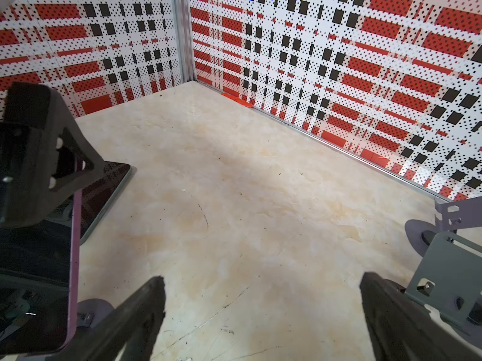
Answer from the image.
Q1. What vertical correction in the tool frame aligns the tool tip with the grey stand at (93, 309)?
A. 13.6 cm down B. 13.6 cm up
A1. A.

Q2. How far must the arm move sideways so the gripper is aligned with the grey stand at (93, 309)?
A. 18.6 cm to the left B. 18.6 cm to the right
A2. A.

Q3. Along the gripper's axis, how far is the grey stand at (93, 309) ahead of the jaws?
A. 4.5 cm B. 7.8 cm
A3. B.

